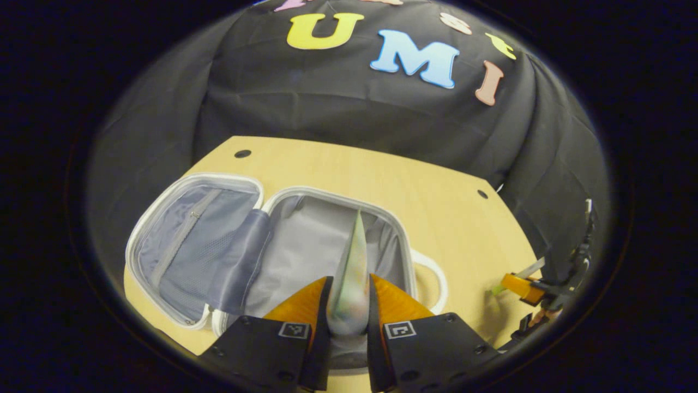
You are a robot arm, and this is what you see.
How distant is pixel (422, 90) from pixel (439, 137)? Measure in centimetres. 31.0cm.
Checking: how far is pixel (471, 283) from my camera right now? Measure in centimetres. 27.9cm.
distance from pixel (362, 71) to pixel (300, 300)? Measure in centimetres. 92.9cm.
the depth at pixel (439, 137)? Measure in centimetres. 80.1cm.
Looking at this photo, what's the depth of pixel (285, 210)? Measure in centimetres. 31.7cm.
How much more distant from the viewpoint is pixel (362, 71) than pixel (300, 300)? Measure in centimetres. 51.3cm.
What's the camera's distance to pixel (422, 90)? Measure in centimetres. 63.8cm.
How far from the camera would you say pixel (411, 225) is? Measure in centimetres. 39.5cm.
